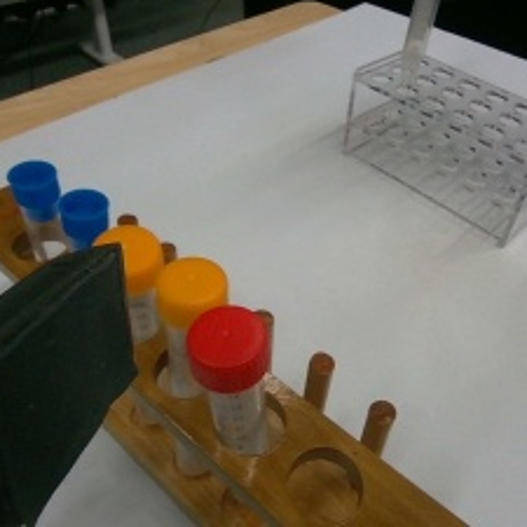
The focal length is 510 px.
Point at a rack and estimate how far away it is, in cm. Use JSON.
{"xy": [464, 141], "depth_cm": 34.3}
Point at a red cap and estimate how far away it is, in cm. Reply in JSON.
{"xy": [228, 347], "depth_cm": 12.9}
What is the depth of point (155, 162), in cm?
39.8
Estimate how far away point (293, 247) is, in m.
0.342
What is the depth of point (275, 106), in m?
0.476
